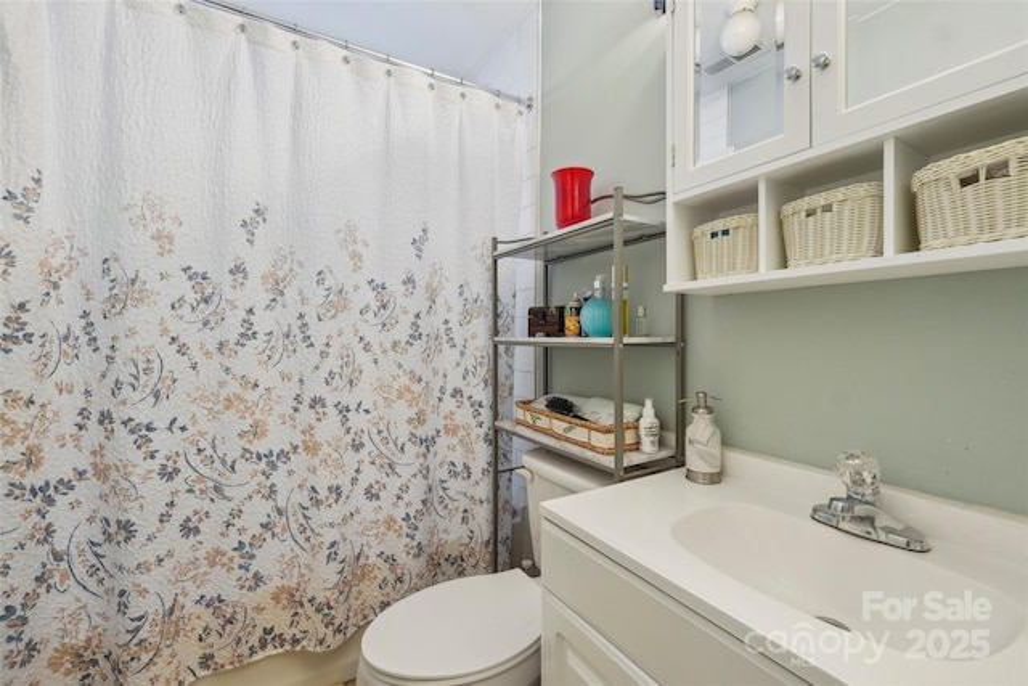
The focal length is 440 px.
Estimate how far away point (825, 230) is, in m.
0.708
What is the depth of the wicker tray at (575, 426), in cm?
113.7
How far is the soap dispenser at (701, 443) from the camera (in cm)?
98.7
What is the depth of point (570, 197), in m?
1.289
